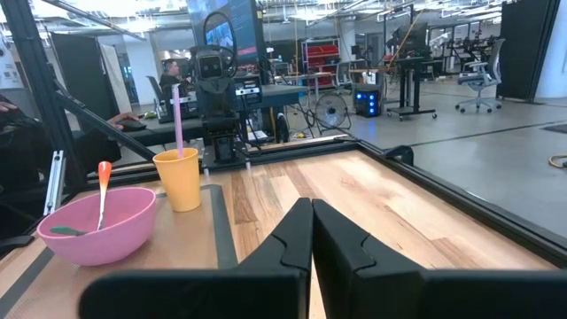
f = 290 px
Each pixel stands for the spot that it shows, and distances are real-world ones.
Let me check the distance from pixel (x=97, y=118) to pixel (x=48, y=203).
Around 0.208 m.
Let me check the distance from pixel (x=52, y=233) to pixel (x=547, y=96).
Around 6.233 m.
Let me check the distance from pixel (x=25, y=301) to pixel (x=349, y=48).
Around 5.517 m.
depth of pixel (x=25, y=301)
Around 0.347 m.
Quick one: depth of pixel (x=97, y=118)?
Around 0.660 m.
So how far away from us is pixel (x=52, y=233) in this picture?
Around 0.390 m.
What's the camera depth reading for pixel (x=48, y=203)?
Around 0.592 m.
